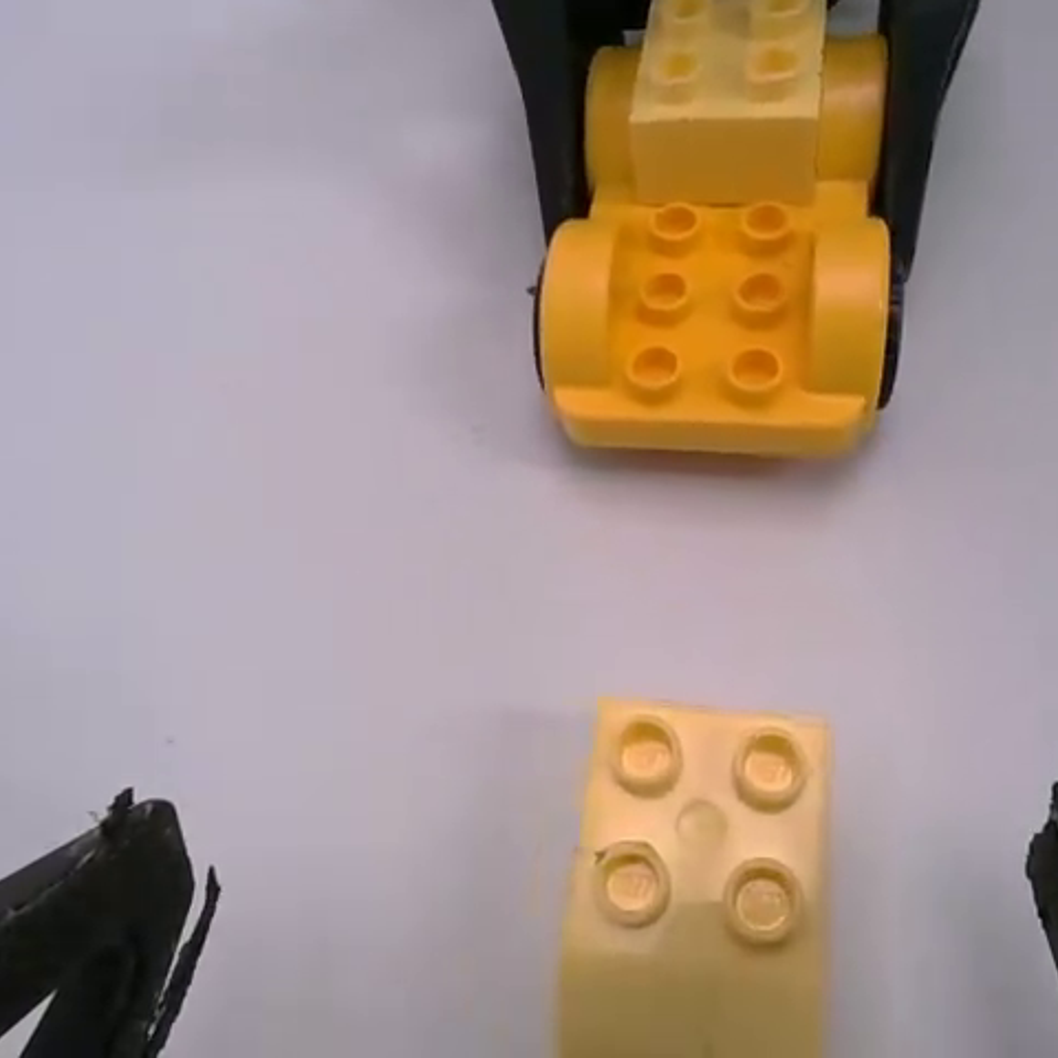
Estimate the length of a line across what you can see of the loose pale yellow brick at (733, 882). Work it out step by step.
True span ≈ 3.2 cm
Edges: (571, 877), (826, 886)
Span in pixels = √((826 - 571)² + (886 - 877)²) = 255 px
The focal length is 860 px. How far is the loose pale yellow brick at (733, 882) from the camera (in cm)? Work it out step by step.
Depth = focal length × true span / span in pixels = 860 × 3.2 / 255 = 10.8 cm
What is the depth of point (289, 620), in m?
0.154
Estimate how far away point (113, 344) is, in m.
0.192
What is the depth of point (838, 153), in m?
0.152
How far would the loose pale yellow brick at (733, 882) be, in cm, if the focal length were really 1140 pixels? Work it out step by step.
Depth = focal length × true span / span in pixels = 1140 × 3.2 / 255 = 14.3 cm
